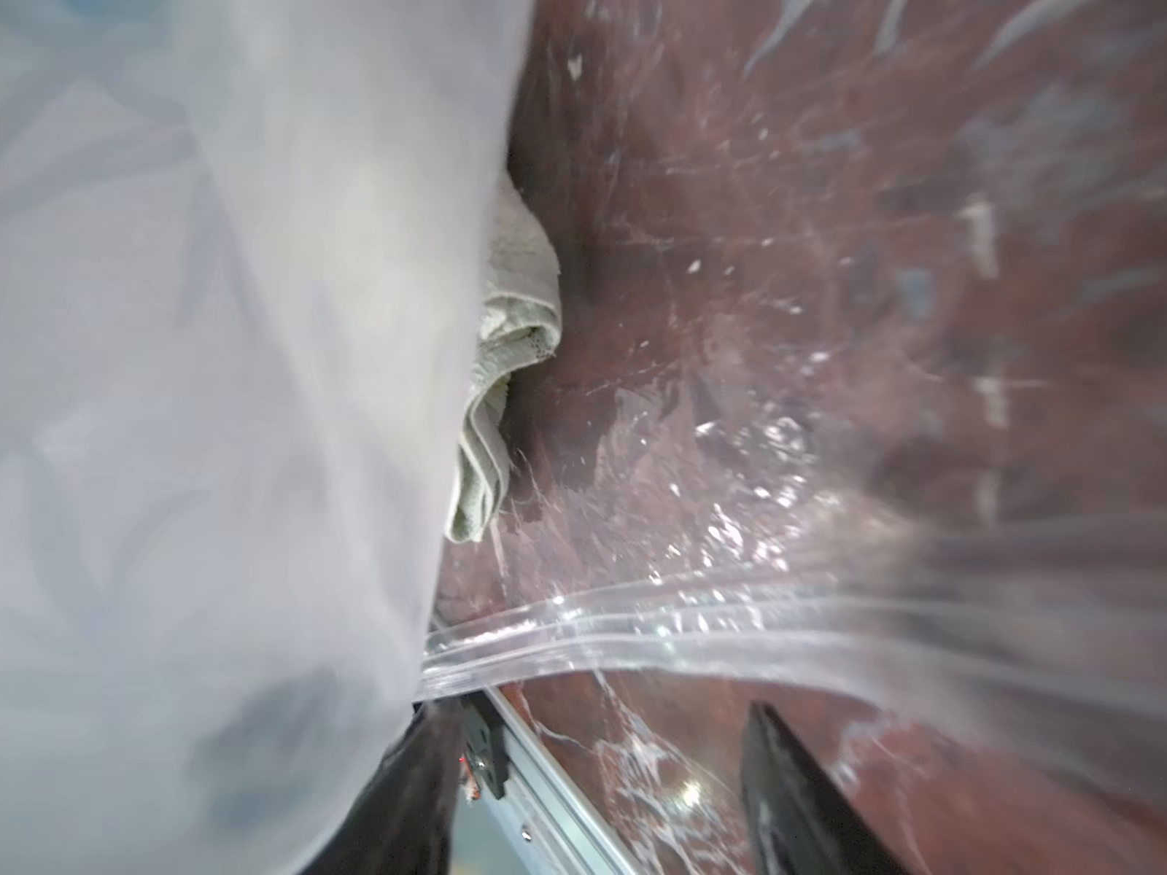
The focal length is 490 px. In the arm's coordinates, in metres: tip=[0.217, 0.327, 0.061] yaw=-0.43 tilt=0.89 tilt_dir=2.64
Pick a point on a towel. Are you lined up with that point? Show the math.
Towel: pixel (521, 326)
Going straight down, the gripper lands at: (774, 593)
Gap right in the picture: about -0.090 m
Gap up in the picture: about 0.052 m
Picture right, in the arm's axes = (cos(yaw), sin(yaw)) = (cos(-0.43), sin(-0.43)) = (0.909, -0.417)
Picture up, in the arm's axes = (-sin(yaw), cos(yaw)) = (0.417, 0.909)
Move = gap right * picture right + gap up * picture up = -0.090 * (0.909, -0.417) + 0.052 * (0.417, 0.909) = (-0.060, 0.085) m
New position = tip + move = (0.217, 0.327) + (-0.060, 0.085) = (0.157, 0.412) m
Length of the move = sqrt((-0.060)^2 + 0.085^2) = 0.104 m
Lined up (within 0.02 m)? 0.104 >= 0.02, so no
